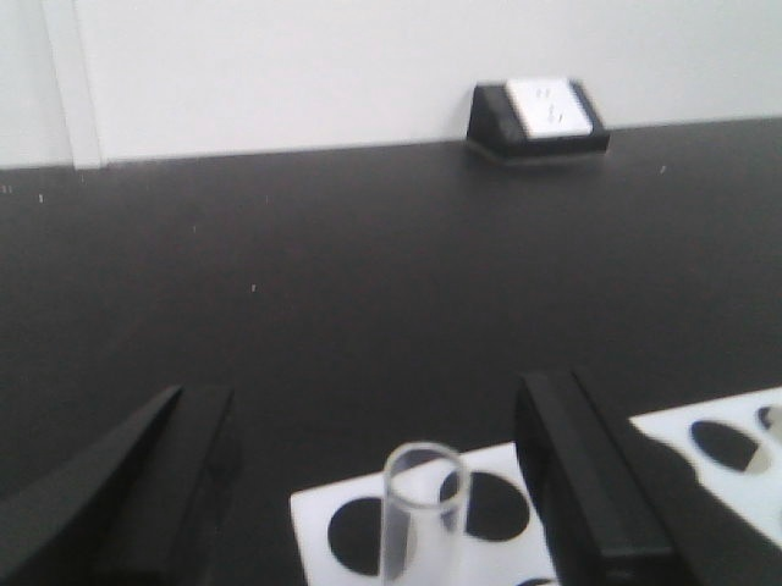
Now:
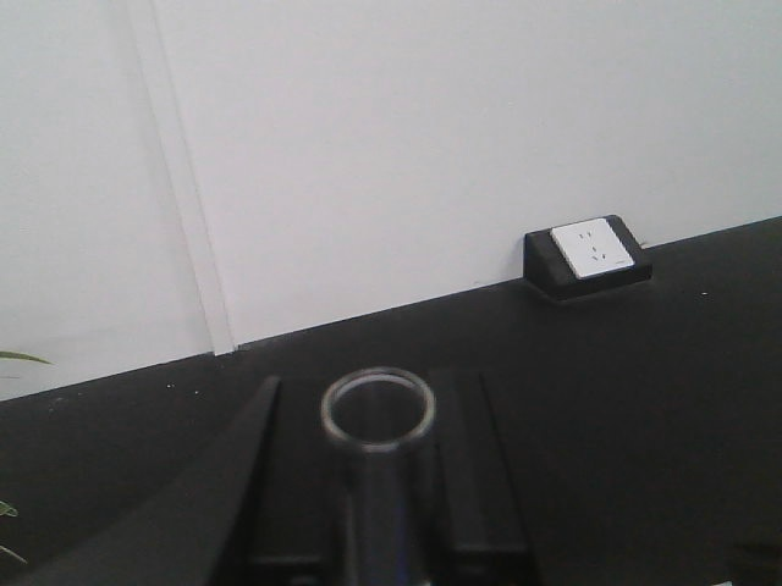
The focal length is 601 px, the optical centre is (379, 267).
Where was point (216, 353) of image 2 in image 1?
[77, 165]
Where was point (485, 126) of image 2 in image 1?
out of view
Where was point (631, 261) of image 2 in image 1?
[587, 130]
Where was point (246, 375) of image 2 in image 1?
[113, 192]
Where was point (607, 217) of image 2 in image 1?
[569, 78]
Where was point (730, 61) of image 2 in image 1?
out of view
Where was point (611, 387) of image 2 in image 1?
[562, 242]
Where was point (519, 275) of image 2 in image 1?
[462, 135]
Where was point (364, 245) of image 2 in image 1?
[284, 59]
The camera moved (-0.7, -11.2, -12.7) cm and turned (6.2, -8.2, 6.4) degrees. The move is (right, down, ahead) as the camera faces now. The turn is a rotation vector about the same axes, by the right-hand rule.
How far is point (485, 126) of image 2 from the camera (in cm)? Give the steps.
Match in image 1: out of view, so can't triangulate
Depth by eye ~ 77.0 cm
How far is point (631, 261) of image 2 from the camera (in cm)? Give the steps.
Match in image 1: (587, 130)
Lens distortion: small
With the camera's turn undone = (587, 130) rotated by (-6.2, 8.2, -6.4) degrees = (669, 163)
Disparity in y = 163 - 261 = -98 px
Pixels from centre = 163 - 267 = -104 px
Depth = (focal length * move down - pixels from centre * move ahead) / disparity = (601 * (-11.2) - (-104) * (-12.7)) / (-98) = (-6731.2 - 1320.8) / (-98) = -8052 / (-98) = 82.2 cm
